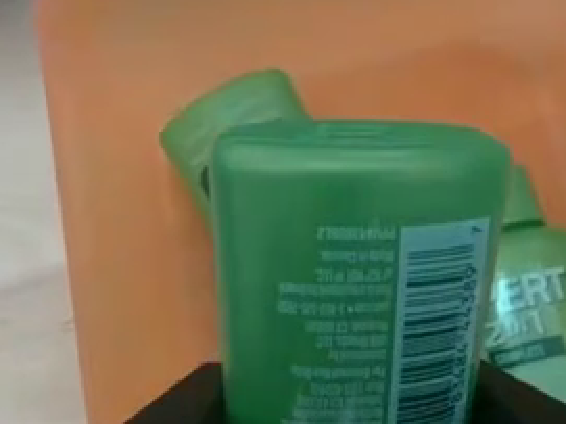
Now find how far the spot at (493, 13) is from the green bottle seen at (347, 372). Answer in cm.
15.9
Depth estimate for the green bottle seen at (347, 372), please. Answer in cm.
7.9
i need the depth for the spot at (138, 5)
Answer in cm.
16.2
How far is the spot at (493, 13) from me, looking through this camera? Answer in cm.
20.6
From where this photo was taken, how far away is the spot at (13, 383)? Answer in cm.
18.2
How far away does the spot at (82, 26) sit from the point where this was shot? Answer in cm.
15.4
